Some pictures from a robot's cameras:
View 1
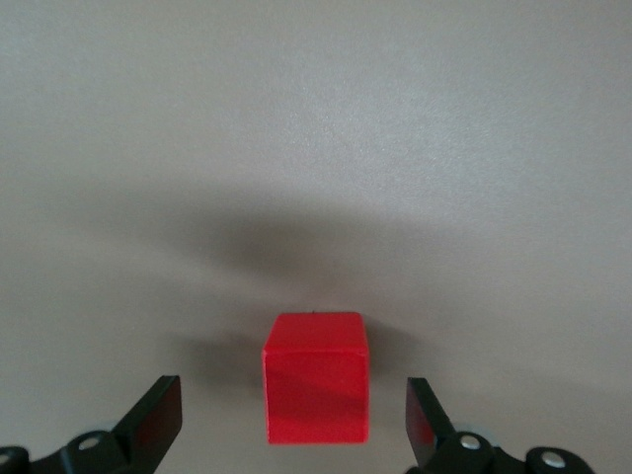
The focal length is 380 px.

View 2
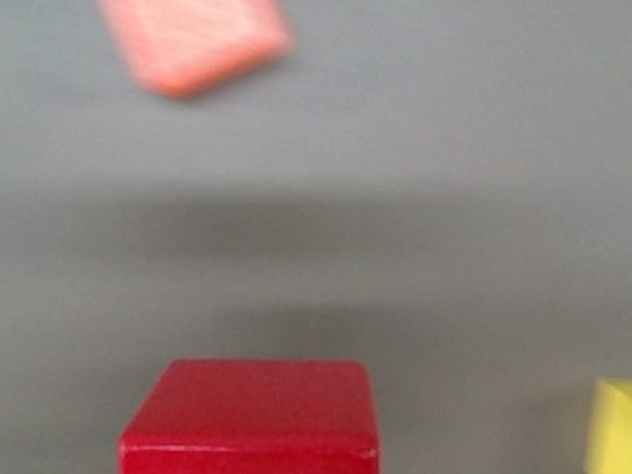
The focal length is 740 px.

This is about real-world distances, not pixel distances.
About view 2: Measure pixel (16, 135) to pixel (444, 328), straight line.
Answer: 8.0 inches.
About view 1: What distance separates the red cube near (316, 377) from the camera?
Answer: 6.3 inches.
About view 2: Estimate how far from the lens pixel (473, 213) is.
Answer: 12.8 inches.
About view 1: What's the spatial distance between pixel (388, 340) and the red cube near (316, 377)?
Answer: 2.6 inches.
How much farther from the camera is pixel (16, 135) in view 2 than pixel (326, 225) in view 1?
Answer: 3.7 inches.
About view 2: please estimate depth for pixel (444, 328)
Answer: 13.2 inches.
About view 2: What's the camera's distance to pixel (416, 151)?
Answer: 12.4 inches.
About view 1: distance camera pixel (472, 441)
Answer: 4.1 inches.
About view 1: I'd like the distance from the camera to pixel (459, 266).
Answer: 8.0 inches.
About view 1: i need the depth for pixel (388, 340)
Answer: 8.4 inches.
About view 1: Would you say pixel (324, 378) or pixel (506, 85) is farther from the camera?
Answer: Pixel (506, 85).
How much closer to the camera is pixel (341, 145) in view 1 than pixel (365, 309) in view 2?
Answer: 5.3 inches.
